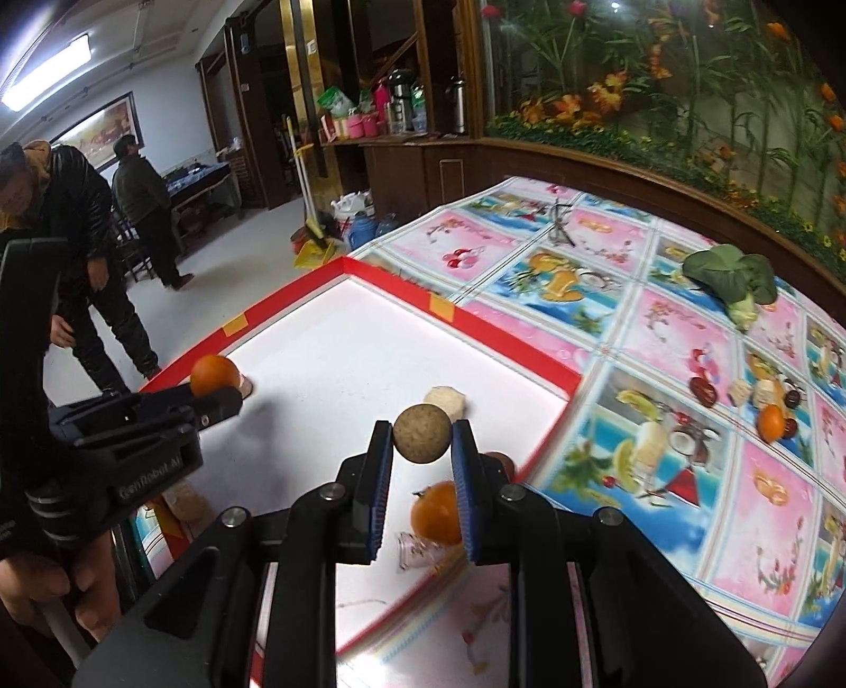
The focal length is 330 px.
Operator: Pushing the small orange located at (212, 373) over toward the brown ball-shaped fruit located at (421, 428): right or left, camera view?
Robot: right
Operator: If the brown ball-shaped fruit located at (421, 428) and the small orange located at (212, 373) swapped places, would the brown ball-shaped fruit located at (421, 428) look bigger to the camera afterward?
Robot: no
Operator: Which side of the brown ball-shaped fruit located at (421, 428), left or right from the camera's view, is farther from the small orange located at (212, 373) for a hand to reach in?
Robot: right
